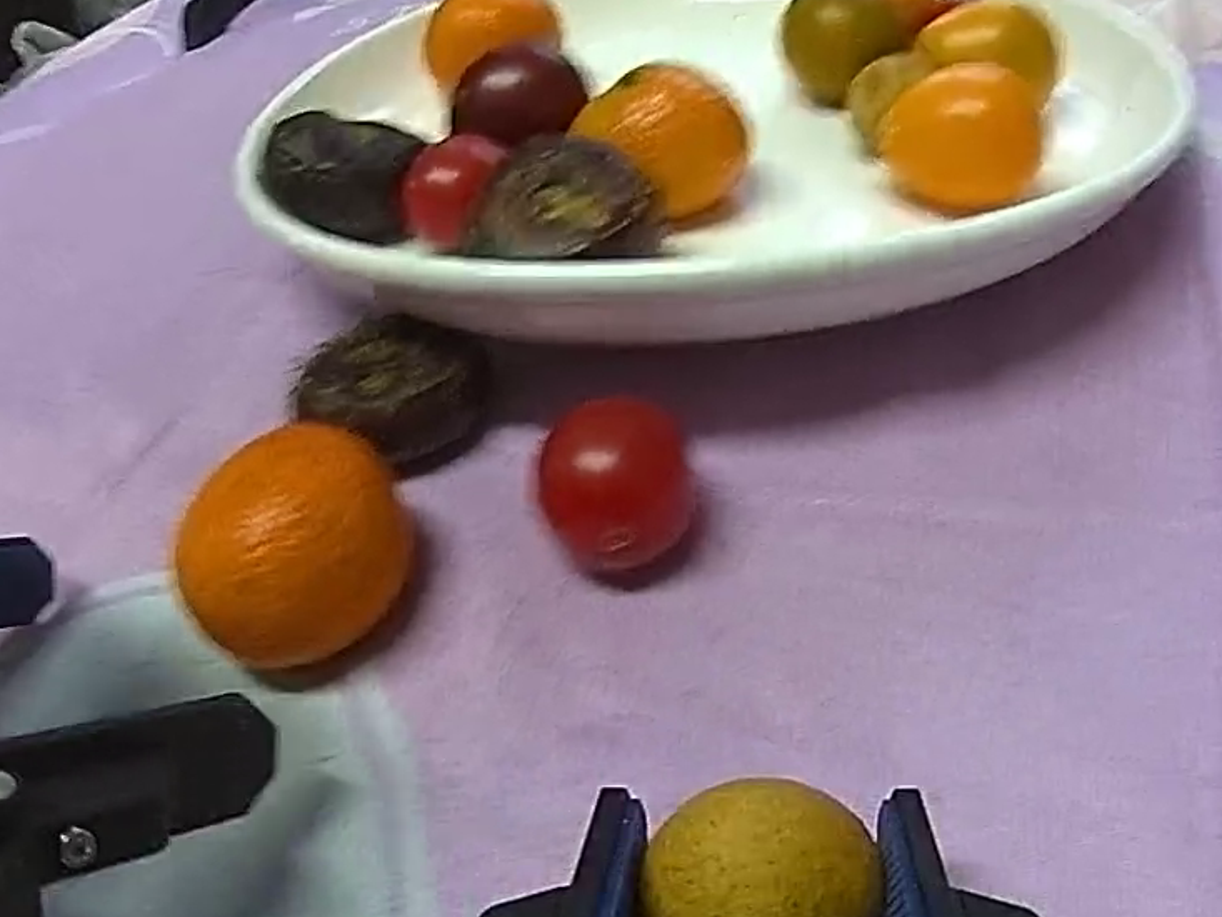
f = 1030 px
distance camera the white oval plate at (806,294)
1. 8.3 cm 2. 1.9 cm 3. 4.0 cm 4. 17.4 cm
4
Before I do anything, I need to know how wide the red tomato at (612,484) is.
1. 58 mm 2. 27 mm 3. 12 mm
2
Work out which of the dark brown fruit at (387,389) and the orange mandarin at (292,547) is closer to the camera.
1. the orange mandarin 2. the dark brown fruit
1
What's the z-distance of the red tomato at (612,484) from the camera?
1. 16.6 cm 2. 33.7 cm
1
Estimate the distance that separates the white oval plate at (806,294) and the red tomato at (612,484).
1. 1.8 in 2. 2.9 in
1
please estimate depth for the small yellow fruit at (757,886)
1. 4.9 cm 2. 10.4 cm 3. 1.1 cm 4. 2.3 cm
2
